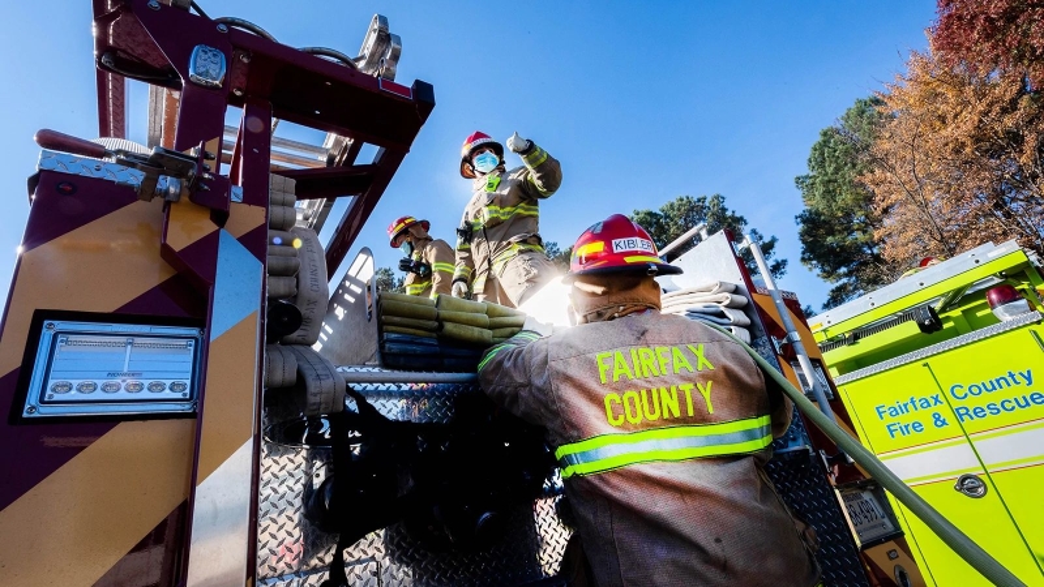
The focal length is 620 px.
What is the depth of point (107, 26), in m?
1.339
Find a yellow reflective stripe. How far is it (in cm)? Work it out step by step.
Position in the image: (664, 445)
Edge pixels: (557, 458), (769, 432)
Size in the image = sqrt((769 - 557)^2 + (458 - 432)^2) = 214 px
True size: about 52.6 cm
Distance = focal length * true size / size in the image = 620 * 52.6 / 214 = 152.4 cm
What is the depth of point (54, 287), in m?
1.025
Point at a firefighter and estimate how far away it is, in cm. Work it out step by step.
Position in the image: (504, 221)
Edge pixels: (497, 303), (514, 133)
Size in the image = sqrt((514 - 497)^2 + (303 - 133)^2) = 171 px
True size: about 99.3 cm
Distance = focal length * true size / size in the image = 620 * 99.3 / 171 = 360.0 cm
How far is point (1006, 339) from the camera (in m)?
2.881
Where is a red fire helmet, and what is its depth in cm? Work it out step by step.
Position in the image: (616, 251)
Edge pixels: (573, 249), (680, 268)
Size in the image = sqrt((680 - 573)^2 + (268 - 249)^2) = 109 px
True size: about 33.6 cm
Distance = focal length * true size / size in the image = 620 * 33.6 / 109 = 191.1 cm
